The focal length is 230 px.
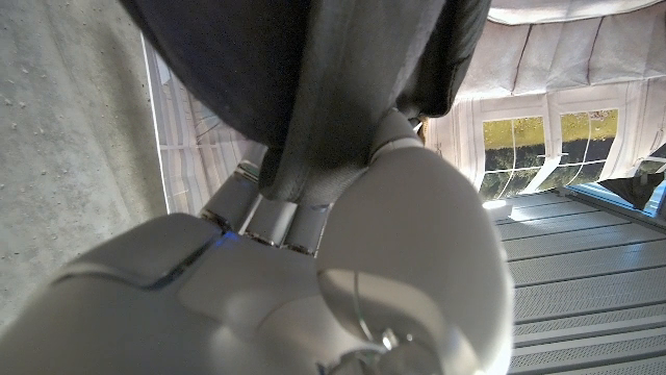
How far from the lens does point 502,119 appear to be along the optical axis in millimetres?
626

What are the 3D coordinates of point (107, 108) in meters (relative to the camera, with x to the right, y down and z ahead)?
(-0.480, -0.169, 0.501)

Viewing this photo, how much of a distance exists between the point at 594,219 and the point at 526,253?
74.4cm

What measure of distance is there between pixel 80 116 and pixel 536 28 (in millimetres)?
1015

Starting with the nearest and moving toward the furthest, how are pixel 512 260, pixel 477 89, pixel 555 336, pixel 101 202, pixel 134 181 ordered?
1. pixel 101 202
2. pixel 134 181
3. pixel 477 89
4. pixel 555 336
5. pixel 512 260

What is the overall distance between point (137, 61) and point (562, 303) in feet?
6.403

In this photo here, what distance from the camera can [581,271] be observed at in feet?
4.334

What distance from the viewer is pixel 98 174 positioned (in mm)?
464

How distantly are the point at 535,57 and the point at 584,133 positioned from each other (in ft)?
0.756

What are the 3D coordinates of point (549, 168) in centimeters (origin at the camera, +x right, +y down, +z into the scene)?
(60.6, -6.3, 63.1)

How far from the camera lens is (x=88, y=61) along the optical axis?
1.544 feet

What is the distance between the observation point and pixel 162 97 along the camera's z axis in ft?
1.639

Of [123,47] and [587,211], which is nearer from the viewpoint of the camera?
[123,47]

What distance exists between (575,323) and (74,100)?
6.164ft

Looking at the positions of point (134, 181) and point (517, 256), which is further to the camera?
point (517, 256)

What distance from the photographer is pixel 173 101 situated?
1.732 feet

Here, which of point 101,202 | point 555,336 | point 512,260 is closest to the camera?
point 101,202

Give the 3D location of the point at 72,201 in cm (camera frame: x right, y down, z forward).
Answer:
(-45.9, 1.4, 41.3)

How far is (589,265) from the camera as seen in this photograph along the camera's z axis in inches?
53.28

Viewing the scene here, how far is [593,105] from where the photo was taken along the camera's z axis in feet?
2.003

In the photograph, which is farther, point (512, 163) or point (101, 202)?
point (512, 163)

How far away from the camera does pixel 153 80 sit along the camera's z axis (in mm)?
475

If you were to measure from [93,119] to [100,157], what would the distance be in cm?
7.2
